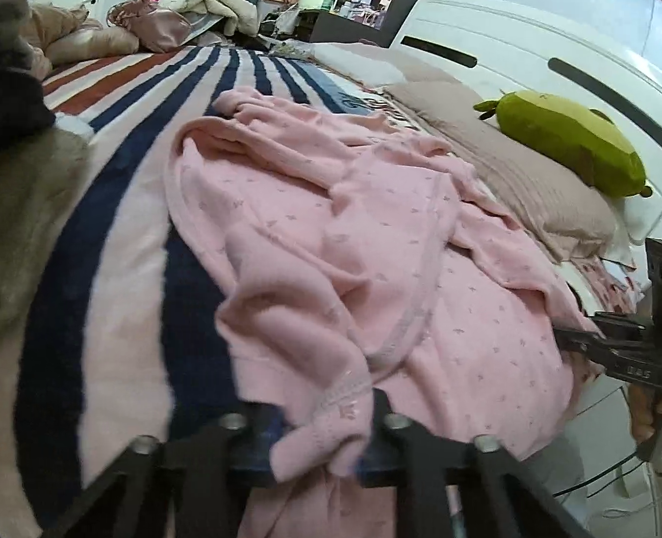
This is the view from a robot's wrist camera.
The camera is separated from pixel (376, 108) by 23.4 inches.
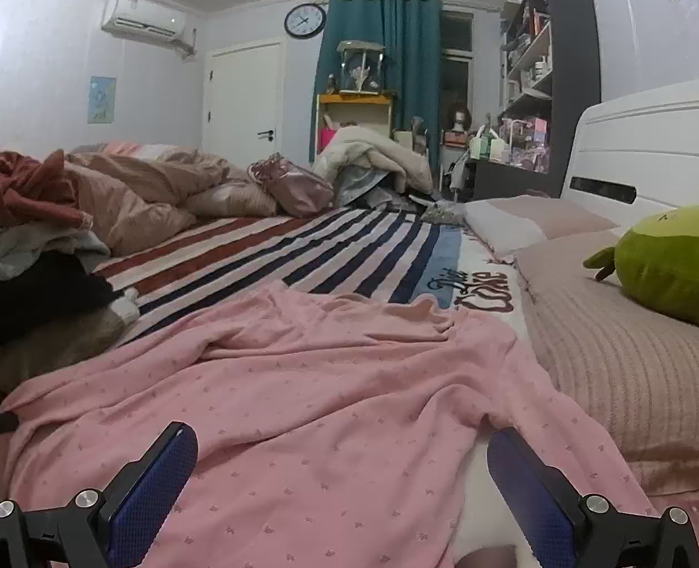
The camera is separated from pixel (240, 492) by 7.4 inches.
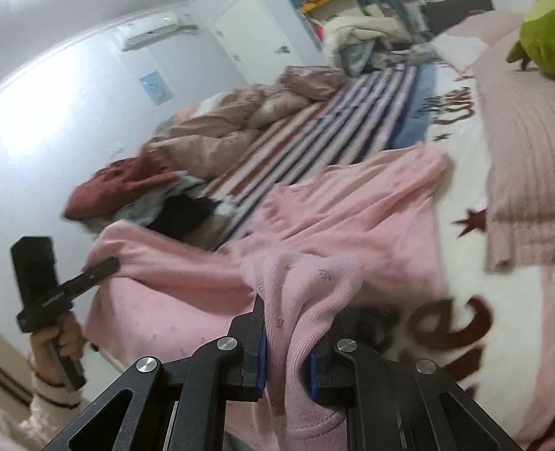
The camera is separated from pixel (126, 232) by 11.0 inches.
